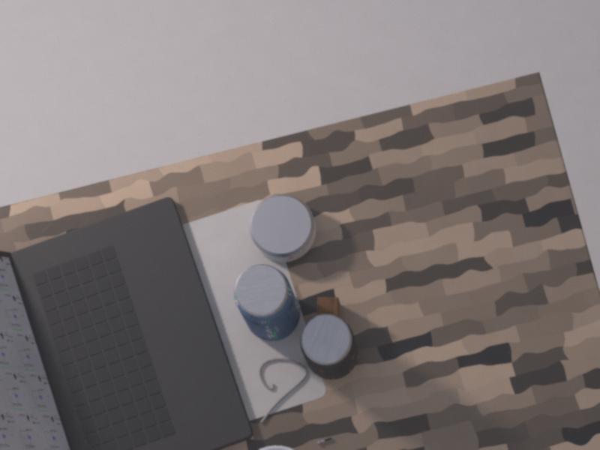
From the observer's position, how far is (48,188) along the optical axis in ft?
13.255

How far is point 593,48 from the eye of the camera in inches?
158.05

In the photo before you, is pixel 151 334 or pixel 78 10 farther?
pixel 78 10

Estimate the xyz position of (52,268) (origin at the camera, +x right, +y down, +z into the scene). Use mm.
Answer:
(-323, 56, 3094)

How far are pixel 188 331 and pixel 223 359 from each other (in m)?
0.060

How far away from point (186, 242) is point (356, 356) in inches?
10.78

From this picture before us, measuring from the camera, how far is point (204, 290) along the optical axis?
3.070m

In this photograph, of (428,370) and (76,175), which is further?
(76,175)

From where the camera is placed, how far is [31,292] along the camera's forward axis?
121.64 inches

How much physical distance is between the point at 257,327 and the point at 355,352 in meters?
0.130

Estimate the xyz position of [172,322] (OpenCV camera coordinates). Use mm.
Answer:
(-166, 126, 3062)

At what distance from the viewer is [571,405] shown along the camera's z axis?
2999 millimetres

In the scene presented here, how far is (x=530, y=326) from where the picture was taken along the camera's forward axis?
3.030 m

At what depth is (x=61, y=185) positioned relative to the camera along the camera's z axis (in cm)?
403.9

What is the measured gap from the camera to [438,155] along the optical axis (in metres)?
3.098

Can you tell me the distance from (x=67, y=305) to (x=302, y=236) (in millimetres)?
321

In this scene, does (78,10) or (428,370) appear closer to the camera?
(428,370)
